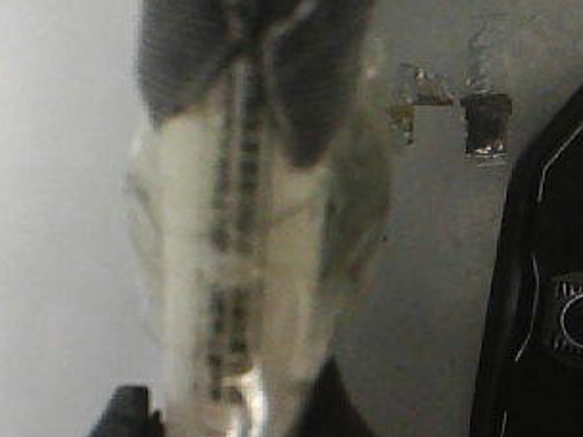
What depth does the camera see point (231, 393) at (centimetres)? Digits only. 10.2
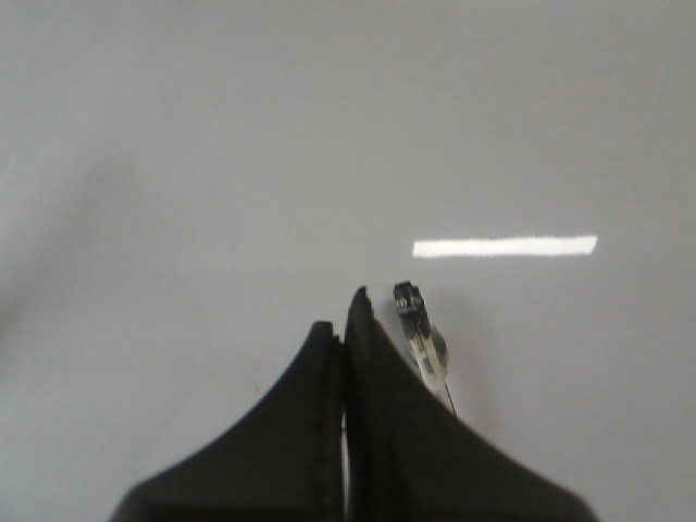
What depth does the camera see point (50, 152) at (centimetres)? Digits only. 43.9
